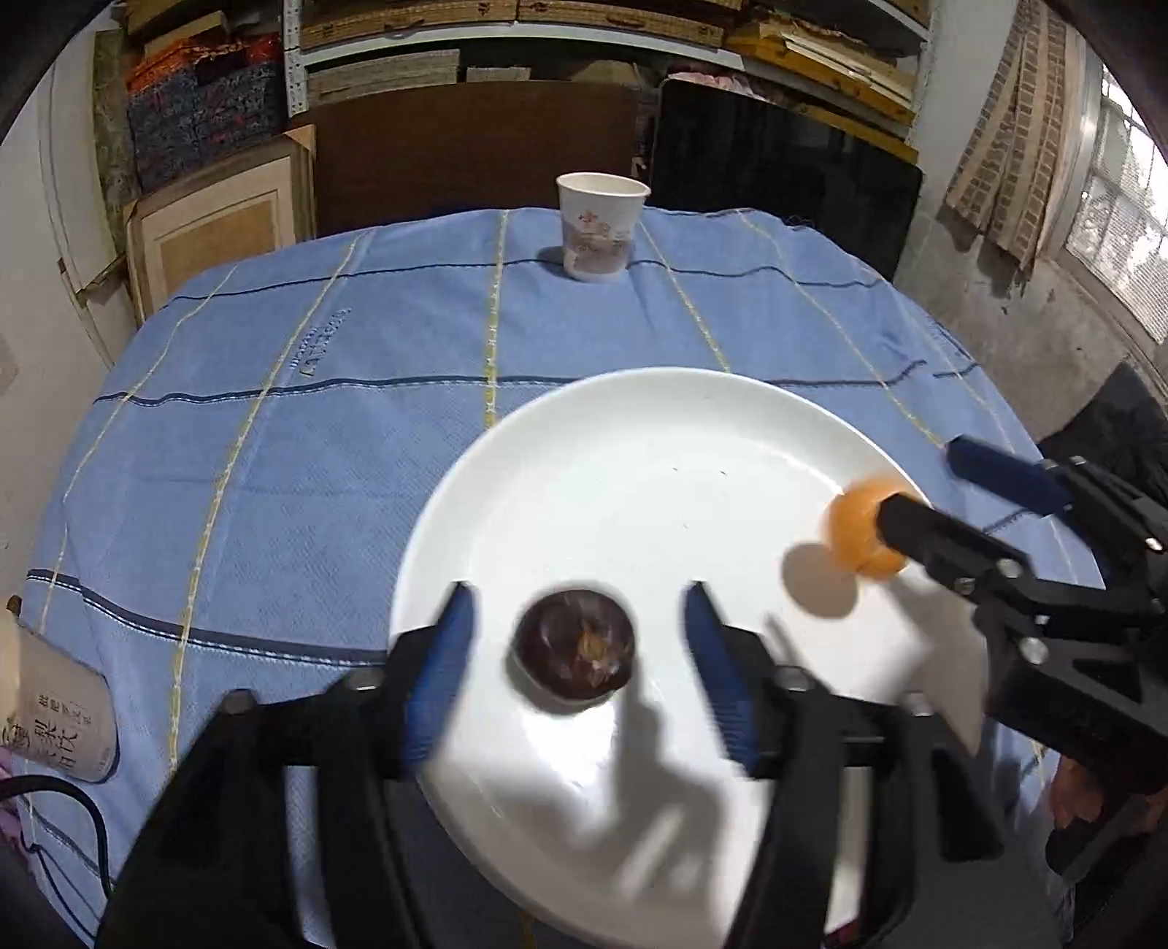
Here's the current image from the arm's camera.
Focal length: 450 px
Side to side, the width of the dark fruit is about 4cm.
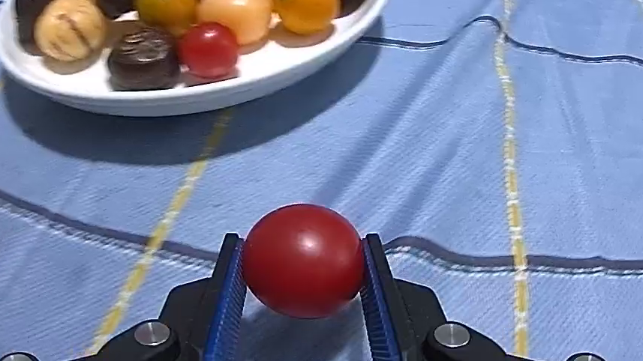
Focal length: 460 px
Side to side, the width of the red tomato at <302, 255> is about 3cm.
